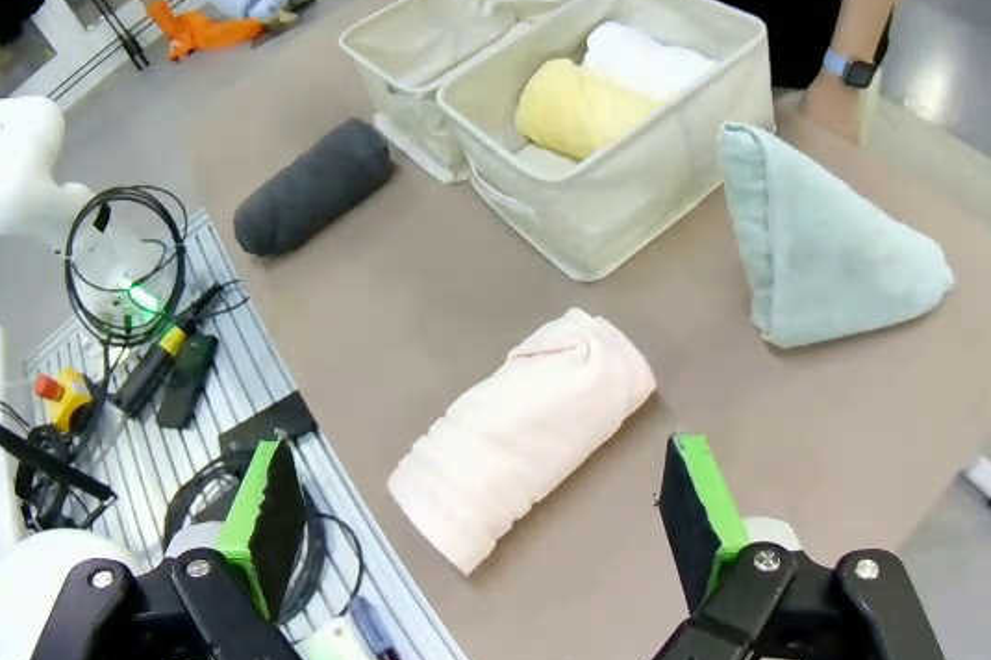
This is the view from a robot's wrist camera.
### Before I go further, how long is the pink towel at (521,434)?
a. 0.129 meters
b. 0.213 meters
b.

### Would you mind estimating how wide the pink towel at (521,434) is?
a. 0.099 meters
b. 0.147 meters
a.

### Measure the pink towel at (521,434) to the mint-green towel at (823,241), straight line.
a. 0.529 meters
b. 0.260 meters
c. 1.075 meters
b.

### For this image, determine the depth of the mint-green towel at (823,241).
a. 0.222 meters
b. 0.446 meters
b.

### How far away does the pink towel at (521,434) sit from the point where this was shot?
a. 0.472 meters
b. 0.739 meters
a.

